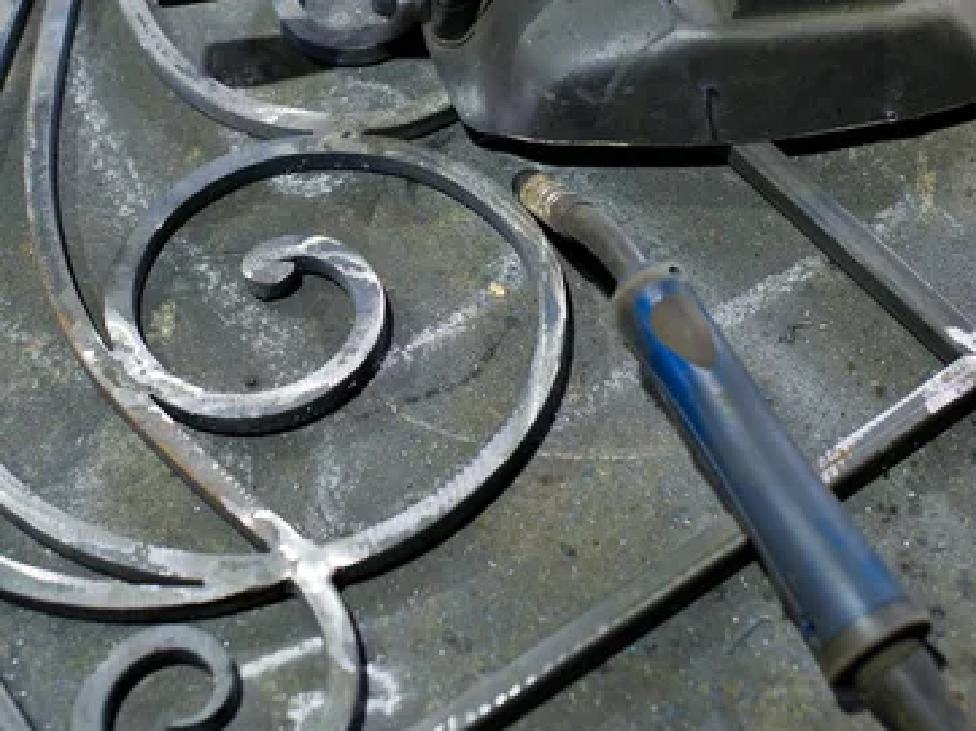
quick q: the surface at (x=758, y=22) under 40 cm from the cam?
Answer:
No
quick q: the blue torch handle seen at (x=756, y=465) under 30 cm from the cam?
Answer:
No
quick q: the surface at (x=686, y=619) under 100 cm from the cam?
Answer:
Yes
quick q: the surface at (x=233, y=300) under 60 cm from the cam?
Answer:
No
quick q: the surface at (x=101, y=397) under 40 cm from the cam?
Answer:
No
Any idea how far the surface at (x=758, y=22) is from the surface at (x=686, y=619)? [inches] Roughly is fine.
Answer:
Measured point to point, the surface at (x=758, y=22) and the surface at (x=686, y=619) are 8 in apart.
